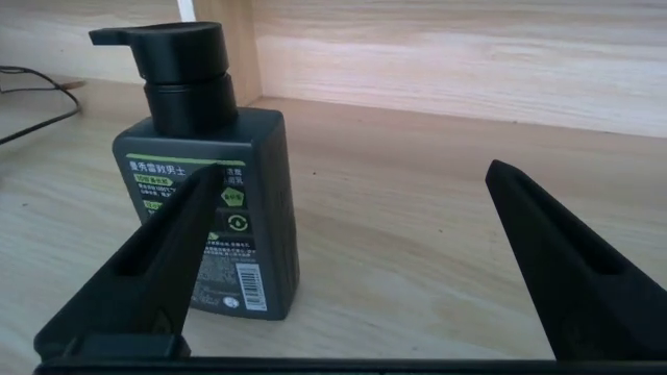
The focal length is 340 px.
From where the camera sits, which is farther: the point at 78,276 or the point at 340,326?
the point at 78,276

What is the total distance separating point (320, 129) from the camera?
14.50 inches

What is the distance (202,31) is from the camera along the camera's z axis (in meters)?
0.113

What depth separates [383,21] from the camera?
0.363m

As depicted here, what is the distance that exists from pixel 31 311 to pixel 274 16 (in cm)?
36.0

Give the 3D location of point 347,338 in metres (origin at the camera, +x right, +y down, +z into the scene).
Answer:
(0.007, 0.072, 0.163)

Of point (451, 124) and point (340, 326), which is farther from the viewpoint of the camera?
point (451, 124)

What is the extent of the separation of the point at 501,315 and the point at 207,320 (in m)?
0.147

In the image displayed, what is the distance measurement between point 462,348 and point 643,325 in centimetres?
10.5

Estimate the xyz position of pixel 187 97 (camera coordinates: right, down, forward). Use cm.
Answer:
(-5.0, -3.1, 11.9)

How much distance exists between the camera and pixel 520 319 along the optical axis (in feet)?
0.549

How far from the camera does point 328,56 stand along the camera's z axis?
40.6 cm

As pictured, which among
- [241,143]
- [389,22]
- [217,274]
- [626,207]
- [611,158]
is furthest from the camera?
[389,22]

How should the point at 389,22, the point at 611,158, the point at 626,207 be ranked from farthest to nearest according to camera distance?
the point at 389,22, the point at 611,158, the point at 626,207

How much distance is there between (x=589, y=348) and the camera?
2.83 inches

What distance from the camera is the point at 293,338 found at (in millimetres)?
164

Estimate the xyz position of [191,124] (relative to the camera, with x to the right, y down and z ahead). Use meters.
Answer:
(-0.051, -0.023, 0.124)

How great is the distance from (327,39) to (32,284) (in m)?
0.344

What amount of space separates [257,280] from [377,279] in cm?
6.9

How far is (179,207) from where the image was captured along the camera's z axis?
3.83 inches

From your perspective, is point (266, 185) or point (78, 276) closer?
point (266, 185)

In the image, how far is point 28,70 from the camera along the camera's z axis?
56.3 cm

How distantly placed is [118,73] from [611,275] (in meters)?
0.648
